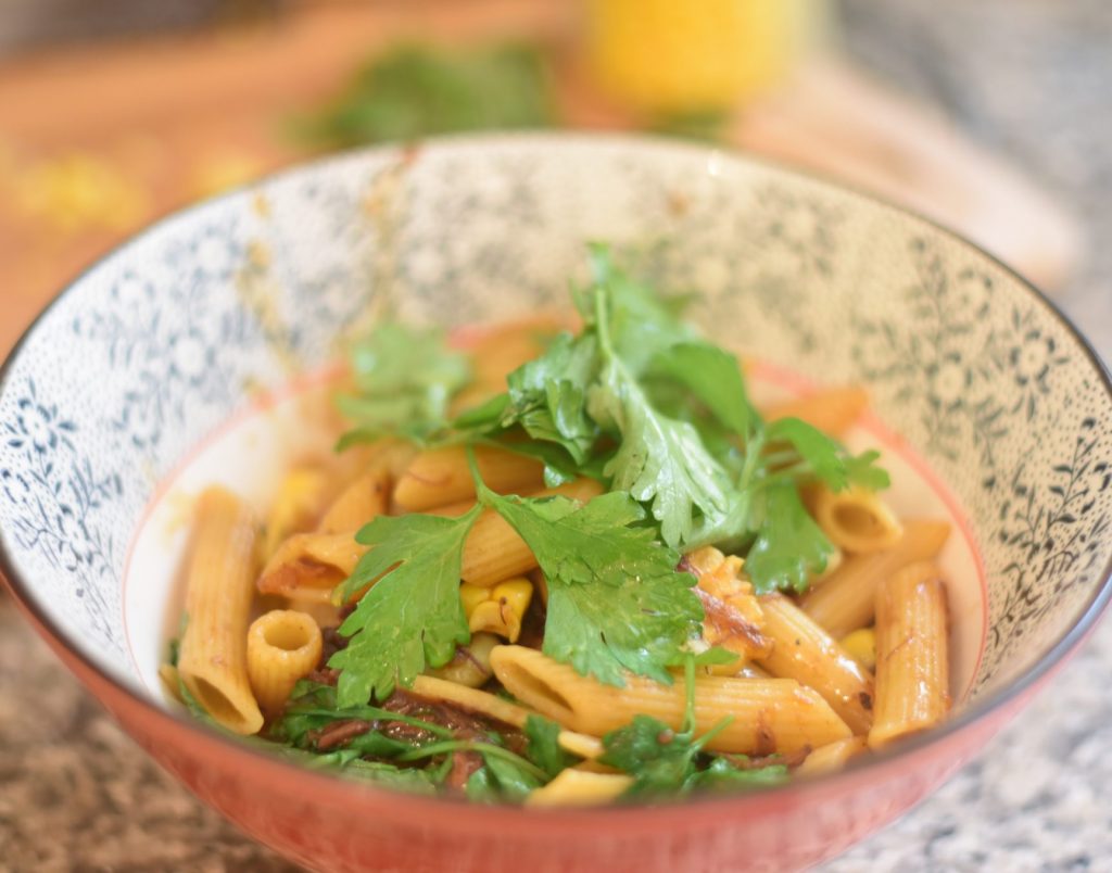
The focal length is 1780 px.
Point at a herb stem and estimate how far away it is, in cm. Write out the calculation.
Location: (474, 748)
Opposite edges: (399, 755), (547, 774)
Apparent size = √((547 − 399)² + (774 − 755)²) = 149 px
True size ≈ 2.0 cm
Depth = focal length × true size ÷ apparent size = 1780 × 2.0 ÷ 149 = 23.9 cm
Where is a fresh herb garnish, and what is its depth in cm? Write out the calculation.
Location: (605, 583)
Opposite edges: (474, 463), (669, 681)
Apparent size = √((669 − 474)² + (681 − 463)²) = 292 px
True size ≈ 4.0 cm
Depth = focal length × true size ÷ apparent size = 1780 × 4.0 ÷ 292 = 24.4 cm
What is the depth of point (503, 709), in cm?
24.3
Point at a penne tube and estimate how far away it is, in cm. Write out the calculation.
Location: (667, 703)
Opposite edges: (497, 677), (850, 733)
Apparent size = √((850 − 497)² + (733 − 677)²) = 357 px
True size ≈ 4.9 cm
Depth = focal length × true size ÷ apparent size = 1780 × 4.9 ÷ 357 = 24.4 cm
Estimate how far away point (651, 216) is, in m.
0.32
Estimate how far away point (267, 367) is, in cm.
30.6
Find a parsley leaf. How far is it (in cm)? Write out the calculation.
Location: (658, 455)
Opposite edges: (601, 324), (694, 523)
Apparent size = √((694 − 601)² + (523 − 324)²) = 220 px
True size ≈ 3.1 cm
Depth = focal length × true size ÷ apparent size = 1780 × 3.1 ÷ 220 = 25.1 cm
